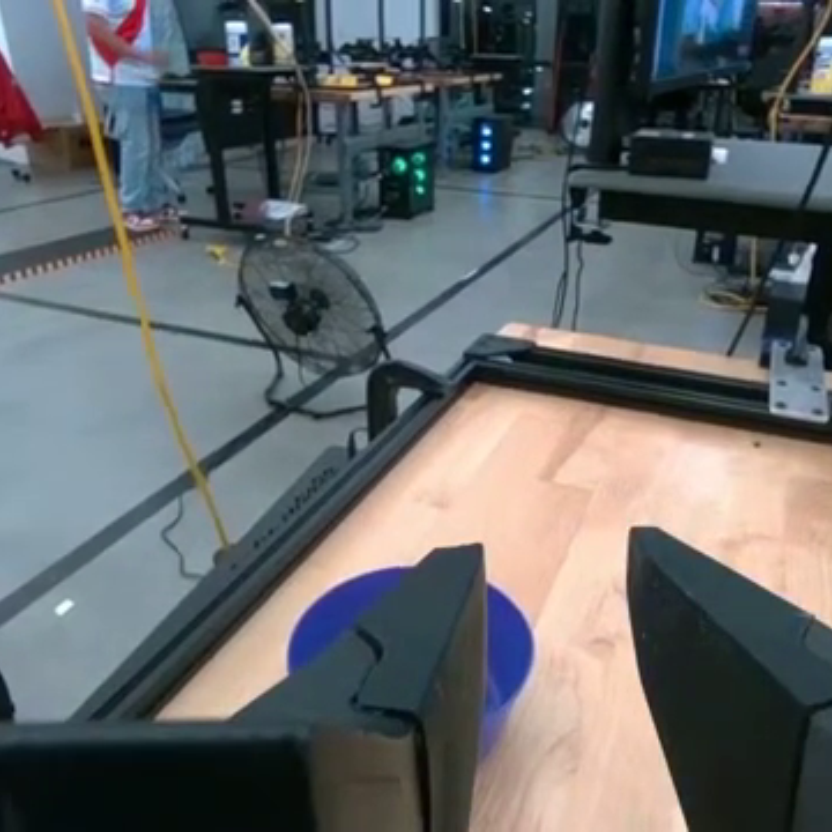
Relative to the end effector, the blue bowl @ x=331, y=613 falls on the left.
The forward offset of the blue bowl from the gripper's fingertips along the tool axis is 24.5cm.
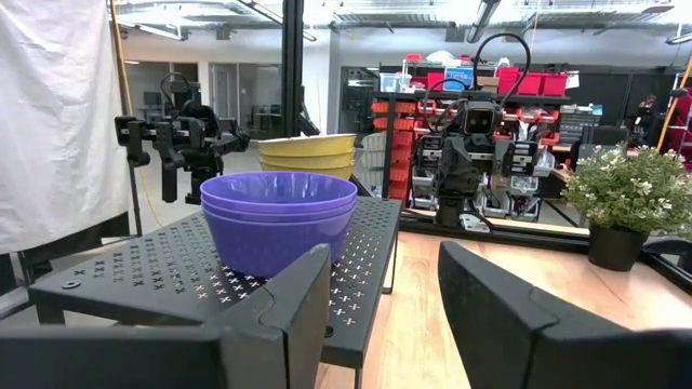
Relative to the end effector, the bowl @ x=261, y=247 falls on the left.
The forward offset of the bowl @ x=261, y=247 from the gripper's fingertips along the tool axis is 11.5cm.
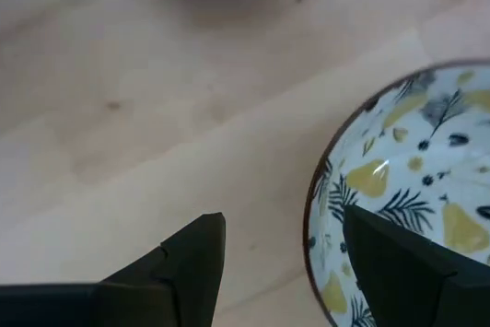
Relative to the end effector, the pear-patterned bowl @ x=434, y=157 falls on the right.
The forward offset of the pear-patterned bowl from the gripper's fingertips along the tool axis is 4.5cm.
